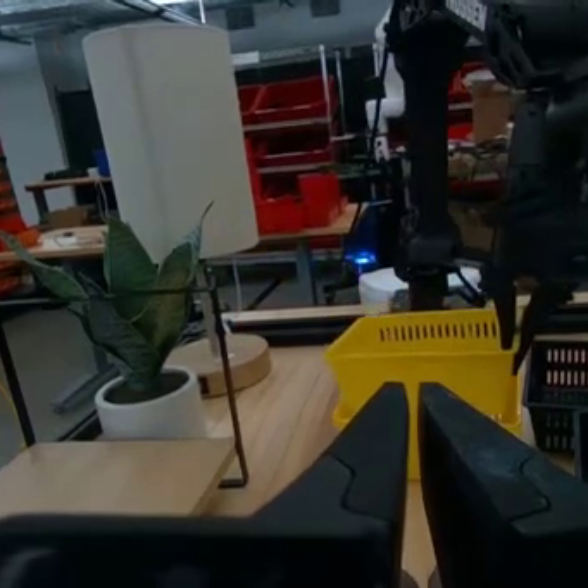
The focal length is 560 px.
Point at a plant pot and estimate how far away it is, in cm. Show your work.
Position in the image: (168, 416)
Edges: (97, 408), (200, 401)
Apparent size = √((200 − 97)² + (408 − 401)²) = 103 px
Physical size ≈ 9.3 cm
Distance = focal length × physical size ÷ apparent size = 560 × 9.3 ÷ 103 = 50.6 cm
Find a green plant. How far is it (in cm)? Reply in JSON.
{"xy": [133, 319], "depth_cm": 49.9}
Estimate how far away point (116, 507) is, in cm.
40.8
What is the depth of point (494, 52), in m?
0.439
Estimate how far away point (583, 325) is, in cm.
78.8
